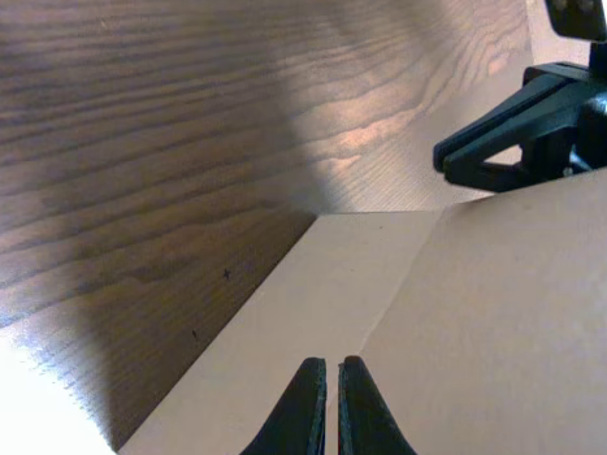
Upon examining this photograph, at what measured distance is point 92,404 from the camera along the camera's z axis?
0.649ft

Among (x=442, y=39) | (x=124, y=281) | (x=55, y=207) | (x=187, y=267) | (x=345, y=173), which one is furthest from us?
(x=442, y=39)

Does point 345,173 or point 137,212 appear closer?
point 137,212

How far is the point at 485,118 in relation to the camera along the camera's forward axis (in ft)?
0.713

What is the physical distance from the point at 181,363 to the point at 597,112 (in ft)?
0.814

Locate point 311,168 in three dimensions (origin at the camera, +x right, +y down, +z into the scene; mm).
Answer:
(6, -43, 310)

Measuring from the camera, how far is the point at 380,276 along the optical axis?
0.717 feet

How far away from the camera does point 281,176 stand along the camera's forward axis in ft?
0.943

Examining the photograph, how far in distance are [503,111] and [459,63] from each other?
0.351 metres

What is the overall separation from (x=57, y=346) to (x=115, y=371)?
3.0 centimetres

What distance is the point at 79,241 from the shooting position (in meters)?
0.195

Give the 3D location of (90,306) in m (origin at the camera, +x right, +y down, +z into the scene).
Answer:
(-0.097, 0.036, 0.197)

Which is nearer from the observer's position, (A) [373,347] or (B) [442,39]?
(A) [373,347]

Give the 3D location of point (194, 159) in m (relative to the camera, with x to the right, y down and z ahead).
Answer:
(-0.060, -0.038, 0.238)

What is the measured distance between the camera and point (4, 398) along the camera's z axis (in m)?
0.174

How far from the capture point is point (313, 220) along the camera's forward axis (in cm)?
31.2

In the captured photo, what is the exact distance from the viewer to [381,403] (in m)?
0.071

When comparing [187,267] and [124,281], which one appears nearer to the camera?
[124,281]

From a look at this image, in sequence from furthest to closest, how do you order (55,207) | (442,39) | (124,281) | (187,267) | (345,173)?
(442,39) > (345,173) > (187,267) > (124,281) > (55,207)

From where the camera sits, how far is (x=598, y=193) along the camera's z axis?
180mm

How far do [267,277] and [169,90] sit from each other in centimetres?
12.5

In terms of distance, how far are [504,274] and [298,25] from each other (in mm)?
226

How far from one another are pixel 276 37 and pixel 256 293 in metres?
0.171
